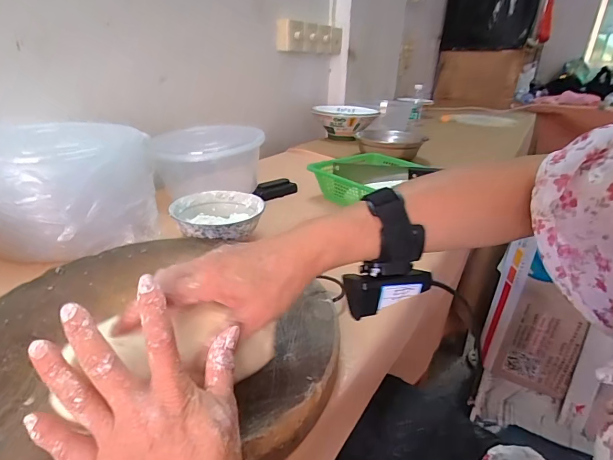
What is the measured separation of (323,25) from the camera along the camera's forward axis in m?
1.39

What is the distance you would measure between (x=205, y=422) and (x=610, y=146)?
317 mm

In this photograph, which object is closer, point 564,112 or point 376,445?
point 376,445

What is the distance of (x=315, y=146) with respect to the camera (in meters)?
1.23

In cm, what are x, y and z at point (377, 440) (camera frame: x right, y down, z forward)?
(8.3, 24.5, 45.7)

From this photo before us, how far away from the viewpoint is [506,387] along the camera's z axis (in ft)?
3.20

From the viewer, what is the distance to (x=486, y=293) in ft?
2.97

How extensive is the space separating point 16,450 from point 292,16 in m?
1.40

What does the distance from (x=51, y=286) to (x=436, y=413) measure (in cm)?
47.1

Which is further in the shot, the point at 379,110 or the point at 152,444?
the point at 379,110

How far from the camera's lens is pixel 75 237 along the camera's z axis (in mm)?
551

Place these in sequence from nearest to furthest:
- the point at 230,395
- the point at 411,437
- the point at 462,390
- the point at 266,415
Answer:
the point at 230,395
the point at 266,415
the point at 411,437
the point at 462,390

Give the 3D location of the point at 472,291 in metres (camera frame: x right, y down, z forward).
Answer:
(0.384, 0.143, 0.906)

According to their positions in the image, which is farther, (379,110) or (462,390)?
(379,110)

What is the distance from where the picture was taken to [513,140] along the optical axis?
5.920ft

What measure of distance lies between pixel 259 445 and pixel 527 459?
310 mm

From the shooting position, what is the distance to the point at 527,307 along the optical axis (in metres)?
0.86

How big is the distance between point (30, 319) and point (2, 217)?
22.1 cm

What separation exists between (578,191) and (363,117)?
3.454ft

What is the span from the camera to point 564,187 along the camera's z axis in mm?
268

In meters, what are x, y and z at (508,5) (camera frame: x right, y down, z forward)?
(1.170, -1.301, 2.273)

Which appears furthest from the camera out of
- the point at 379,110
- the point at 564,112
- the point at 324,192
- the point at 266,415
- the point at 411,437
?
the point at 564,112

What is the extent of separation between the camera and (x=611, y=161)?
0.822 feet
